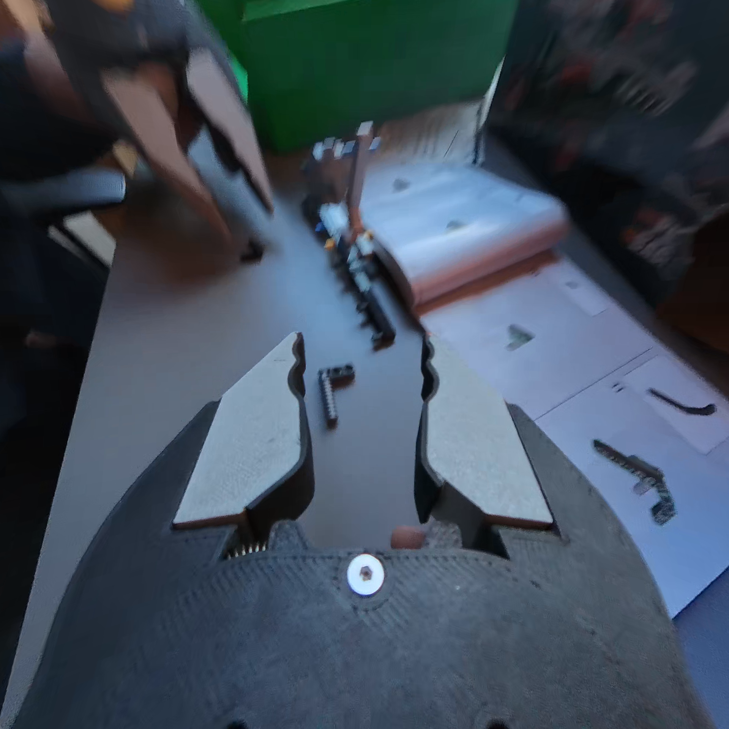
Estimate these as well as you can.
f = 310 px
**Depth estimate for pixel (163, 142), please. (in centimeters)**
19.7 centimeters from the camera.

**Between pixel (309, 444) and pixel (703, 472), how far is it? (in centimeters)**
It comes to 21.6 centimeters.

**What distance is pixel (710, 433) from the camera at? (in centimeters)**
Its depth is about 17.3 centimeters.

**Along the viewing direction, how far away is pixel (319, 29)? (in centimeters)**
Around 23.9 centimeters.

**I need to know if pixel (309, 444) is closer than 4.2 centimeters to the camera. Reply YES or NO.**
NO

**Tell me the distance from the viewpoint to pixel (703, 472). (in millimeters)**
Roughly 164 millimeters from the viewpoint.

